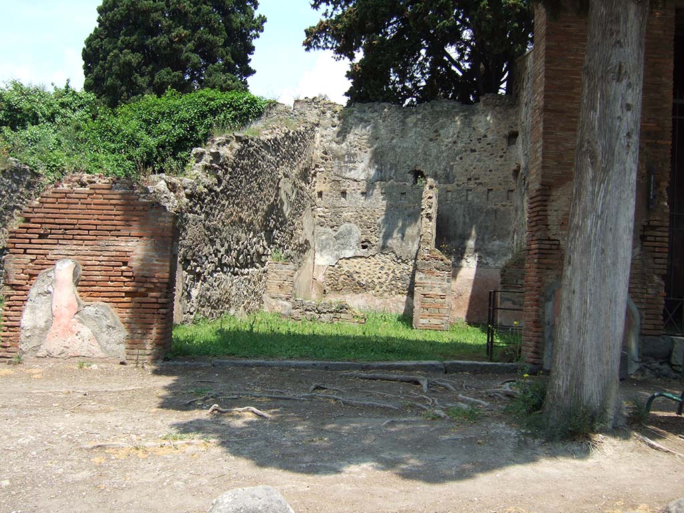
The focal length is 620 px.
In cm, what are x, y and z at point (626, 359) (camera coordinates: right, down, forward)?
(359, 129, 779)

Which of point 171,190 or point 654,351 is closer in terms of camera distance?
point 654,351

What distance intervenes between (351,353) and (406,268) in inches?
335

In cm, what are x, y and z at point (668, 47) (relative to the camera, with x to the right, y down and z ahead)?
(432, -277, 817)

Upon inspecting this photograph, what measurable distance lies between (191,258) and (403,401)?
5754 millimetres

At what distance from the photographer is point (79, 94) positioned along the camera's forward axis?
58.3 ft

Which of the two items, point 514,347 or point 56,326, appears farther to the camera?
point 514,347

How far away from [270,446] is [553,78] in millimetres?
6063

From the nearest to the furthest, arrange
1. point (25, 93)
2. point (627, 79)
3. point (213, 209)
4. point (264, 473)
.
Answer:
1. point (264, 473)
2. point (627, 79)
3. point (213, 209)
4. point (25, 93)

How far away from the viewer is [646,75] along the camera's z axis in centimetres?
810

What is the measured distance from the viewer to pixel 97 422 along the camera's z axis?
528cm

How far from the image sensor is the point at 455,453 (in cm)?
466

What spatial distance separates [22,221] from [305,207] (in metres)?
9.83

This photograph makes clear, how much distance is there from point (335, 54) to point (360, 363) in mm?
13744

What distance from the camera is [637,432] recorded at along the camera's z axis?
17.0ft

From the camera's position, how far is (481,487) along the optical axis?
13.2ft

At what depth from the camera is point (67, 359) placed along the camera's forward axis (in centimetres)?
759

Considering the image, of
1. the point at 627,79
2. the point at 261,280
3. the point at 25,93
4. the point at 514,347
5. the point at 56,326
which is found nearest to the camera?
the point at 627,79

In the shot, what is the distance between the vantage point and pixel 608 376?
5.03m

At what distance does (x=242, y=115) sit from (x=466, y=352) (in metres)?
10.4

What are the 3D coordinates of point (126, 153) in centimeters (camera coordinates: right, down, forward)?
(-538, -256, 1544)

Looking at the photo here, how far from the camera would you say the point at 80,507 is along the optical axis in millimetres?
3508

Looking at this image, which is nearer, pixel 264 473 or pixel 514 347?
pixel 264 473
